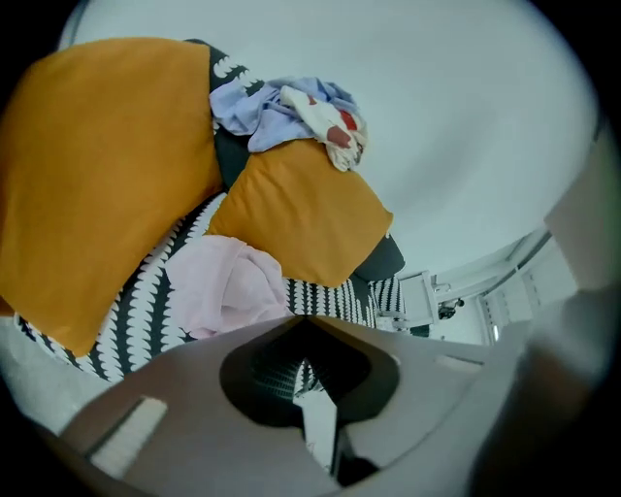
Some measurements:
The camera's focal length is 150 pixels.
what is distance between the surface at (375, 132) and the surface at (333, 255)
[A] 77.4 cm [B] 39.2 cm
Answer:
[B] 39.2 cm
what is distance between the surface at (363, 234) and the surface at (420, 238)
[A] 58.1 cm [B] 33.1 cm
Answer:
[A] 58.1 cm
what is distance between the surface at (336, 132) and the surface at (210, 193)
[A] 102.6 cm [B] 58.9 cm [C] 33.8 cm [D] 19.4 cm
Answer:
[C] 33.8 cm
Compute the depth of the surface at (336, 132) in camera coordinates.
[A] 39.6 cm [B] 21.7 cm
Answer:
[B] 21.7 cm
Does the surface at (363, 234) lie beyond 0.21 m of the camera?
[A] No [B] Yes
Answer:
[B] Yes
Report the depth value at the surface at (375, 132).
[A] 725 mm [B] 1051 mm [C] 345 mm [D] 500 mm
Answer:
[C] 345 mm
